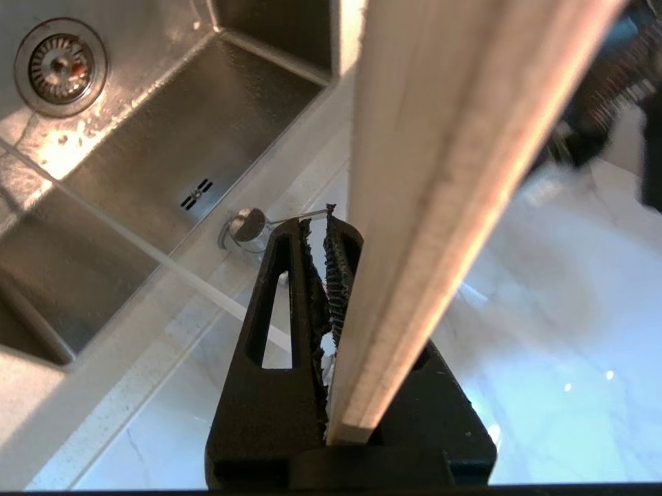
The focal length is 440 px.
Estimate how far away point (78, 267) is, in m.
0.542
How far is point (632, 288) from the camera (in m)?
0.559
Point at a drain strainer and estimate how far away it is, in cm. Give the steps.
Location: (62, 57)
Opposite edges: (14, 67), (106, 67)
Span in pixels = 106 − 14 = 92 px
True span ≈ 11.1 cm
Distance from the camera = focal length × true span ÷ span in pixels = 440 × 11.1 ÷ 92 = 53.1 cm
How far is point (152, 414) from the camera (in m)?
0.556
